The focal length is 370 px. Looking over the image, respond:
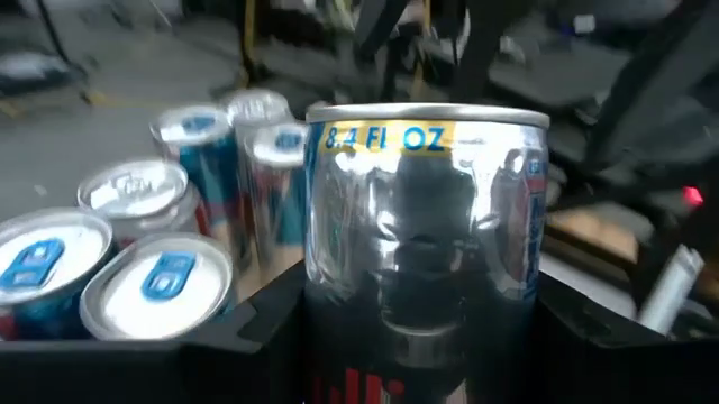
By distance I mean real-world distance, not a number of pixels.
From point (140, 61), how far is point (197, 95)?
974mm

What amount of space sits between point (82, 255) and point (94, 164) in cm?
243.6

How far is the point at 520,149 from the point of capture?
0.212 ft

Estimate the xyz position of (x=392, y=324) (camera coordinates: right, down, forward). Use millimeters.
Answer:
(5, 21, 65)

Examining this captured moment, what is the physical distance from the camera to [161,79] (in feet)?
10.130

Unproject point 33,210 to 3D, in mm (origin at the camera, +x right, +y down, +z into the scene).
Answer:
(-1612, 23, 1758)

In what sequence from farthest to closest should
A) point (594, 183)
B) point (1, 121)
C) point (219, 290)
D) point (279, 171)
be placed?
point (1, 121) → point (594, 183) → point (279, 171) → point (219, 290)

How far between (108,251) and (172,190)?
0.186 feet

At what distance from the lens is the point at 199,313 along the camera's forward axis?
0.135 meters

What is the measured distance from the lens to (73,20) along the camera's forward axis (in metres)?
3.887

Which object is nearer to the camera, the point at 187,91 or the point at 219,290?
the point at 219,290

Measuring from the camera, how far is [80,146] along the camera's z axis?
222.3cm

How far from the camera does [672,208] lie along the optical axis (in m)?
0.634

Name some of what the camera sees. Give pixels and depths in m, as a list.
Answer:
- silver can (427,226): 0.063 m

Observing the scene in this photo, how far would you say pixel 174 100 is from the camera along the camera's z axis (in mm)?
2821

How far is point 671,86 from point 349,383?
125mm

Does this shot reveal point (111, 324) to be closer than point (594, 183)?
Yes

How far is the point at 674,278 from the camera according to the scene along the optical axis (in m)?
0.461
